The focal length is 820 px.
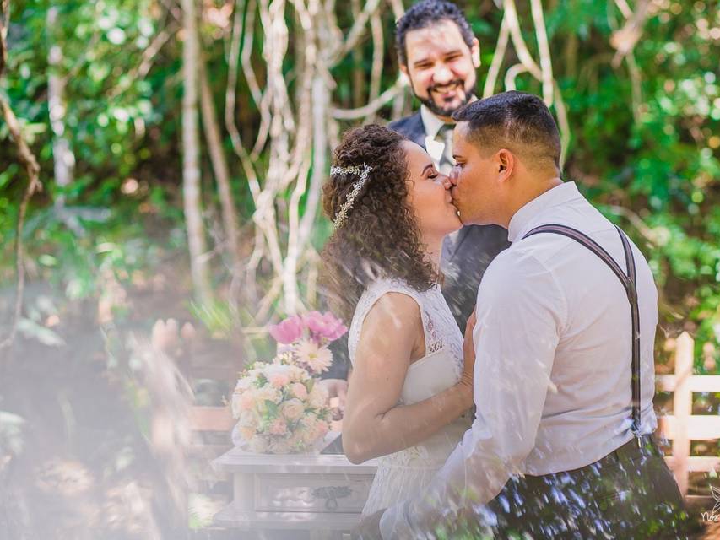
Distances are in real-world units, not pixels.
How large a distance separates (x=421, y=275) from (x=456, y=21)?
5.53 feet

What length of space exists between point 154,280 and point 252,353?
2340 mm

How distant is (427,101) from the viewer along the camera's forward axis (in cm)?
324

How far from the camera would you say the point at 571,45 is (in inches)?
282

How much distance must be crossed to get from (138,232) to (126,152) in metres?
0.73

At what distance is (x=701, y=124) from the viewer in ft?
24.6

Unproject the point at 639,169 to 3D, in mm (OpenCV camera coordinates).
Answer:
(2283, -824, 6688)

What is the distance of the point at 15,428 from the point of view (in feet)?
17.4

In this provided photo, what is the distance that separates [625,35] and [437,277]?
4.92 ft

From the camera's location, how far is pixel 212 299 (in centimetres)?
605

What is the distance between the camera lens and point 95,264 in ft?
20.1

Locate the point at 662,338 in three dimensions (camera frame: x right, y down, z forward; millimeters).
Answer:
(1437, 327, 3891)

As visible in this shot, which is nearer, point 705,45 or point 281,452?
point 281,452

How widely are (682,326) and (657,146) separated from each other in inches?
60.1

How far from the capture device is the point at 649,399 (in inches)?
74.2

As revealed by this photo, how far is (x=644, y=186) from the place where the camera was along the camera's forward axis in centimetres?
666

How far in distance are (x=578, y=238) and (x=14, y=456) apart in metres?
4.41

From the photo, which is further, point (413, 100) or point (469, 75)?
point (413, 100)

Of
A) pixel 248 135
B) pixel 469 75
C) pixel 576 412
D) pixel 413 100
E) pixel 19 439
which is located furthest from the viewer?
pixel 248 135

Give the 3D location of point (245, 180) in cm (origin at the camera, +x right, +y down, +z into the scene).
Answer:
(-106, -82, 762)

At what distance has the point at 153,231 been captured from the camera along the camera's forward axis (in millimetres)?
7702

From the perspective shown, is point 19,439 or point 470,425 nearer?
point 470,425

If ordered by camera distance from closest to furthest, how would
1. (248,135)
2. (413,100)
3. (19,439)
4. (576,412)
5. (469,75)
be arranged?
(576,412)
(469,75)
(19,439)
(413,100)
(248,135)
